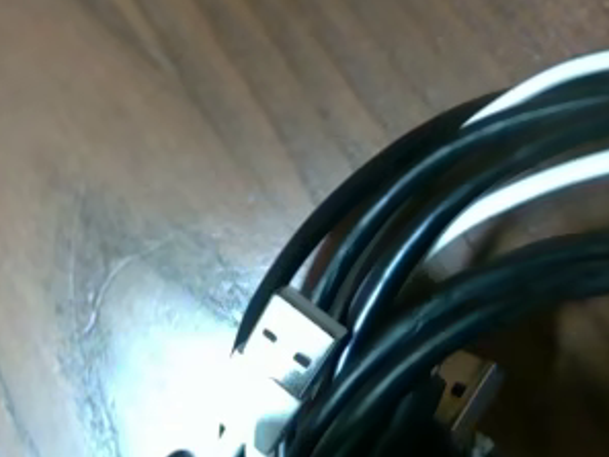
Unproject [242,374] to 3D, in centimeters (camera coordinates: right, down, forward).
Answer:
(-1.0, 2.3, 10.5)

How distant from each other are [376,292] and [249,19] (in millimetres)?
62

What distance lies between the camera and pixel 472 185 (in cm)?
10.7

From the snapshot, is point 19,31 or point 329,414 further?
point 19,31

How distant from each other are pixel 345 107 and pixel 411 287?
3.6 centimetres

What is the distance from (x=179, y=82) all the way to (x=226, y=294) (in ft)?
0.15

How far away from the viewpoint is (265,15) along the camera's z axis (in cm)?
13.3

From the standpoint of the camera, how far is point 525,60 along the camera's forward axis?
0.383 ft

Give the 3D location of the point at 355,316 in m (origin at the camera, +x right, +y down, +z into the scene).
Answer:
(0.008, 0.014, 0.106)

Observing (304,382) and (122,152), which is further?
(122,152)

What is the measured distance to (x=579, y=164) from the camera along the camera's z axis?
0.10m

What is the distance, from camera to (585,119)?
10.0 cm

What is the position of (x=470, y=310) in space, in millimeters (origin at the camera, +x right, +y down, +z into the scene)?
(25, 12, 98)

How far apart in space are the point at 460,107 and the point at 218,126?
0.05 metres

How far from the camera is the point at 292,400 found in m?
0.10

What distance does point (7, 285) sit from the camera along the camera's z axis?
15.4cm

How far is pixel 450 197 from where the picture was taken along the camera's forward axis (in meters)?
0.11

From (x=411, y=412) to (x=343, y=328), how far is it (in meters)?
0.02

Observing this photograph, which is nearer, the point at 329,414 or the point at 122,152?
the point at 329,414

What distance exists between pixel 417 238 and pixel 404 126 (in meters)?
0.03

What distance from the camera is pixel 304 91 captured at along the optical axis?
0.13 meters
